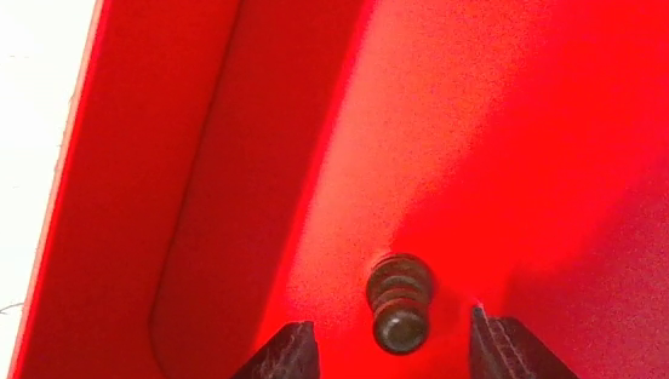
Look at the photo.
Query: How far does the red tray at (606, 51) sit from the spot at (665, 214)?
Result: 4.1cm
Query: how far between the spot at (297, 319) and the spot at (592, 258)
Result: 7.2cm
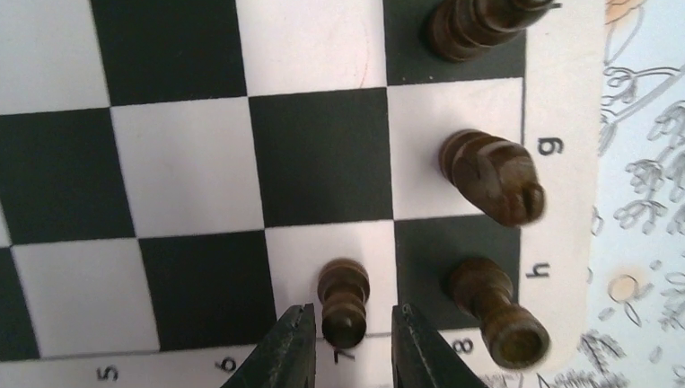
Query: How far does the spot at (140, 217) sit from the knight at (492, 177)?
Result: 9.4cm
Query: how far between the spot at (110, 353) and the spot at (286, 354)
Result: 8.6cm
